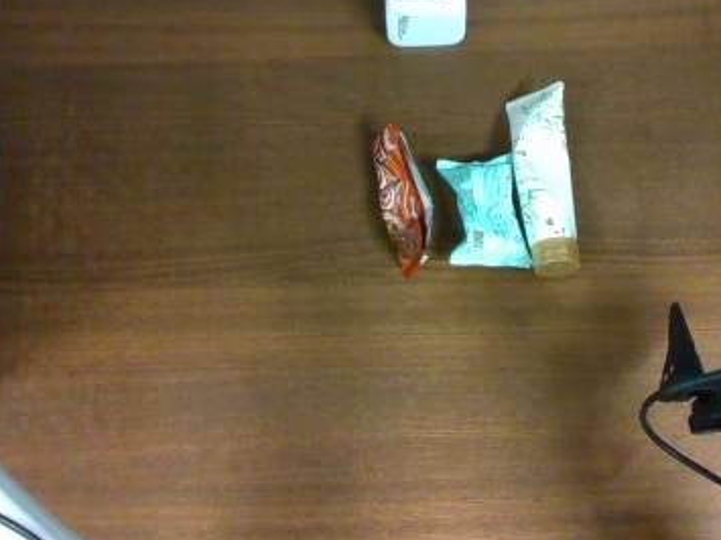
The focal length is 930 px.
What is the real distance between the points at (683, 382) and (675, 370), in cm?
1.2
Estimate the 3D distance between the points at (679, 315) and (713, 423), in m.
0.088
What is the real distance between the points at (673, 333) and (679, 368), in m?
0.059
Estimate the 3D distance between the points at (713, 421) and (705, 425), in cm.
1.0
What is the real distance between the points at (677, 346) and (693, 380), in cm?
3.4
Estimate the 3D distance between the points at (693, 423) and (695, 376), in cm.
5.4
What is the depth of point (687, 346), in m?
0.726
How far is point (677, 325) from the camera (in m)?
0.744
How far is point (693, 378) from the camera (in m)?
0.704
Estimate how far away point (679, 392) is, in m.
0.720
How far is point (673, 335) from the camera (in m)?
0.764
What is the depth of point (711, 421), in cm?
72.5
